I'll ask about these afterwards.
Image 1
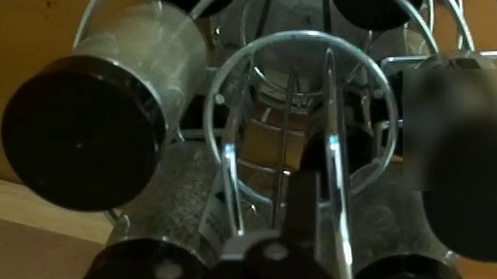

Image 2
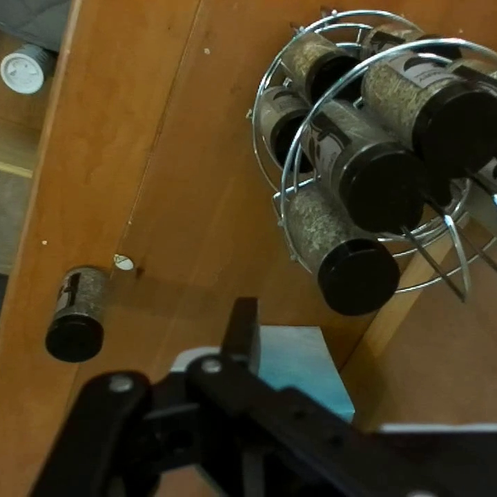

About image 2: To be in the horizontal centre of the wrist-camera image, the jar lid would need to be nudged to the left.
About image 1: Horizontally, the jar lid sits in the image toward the left.
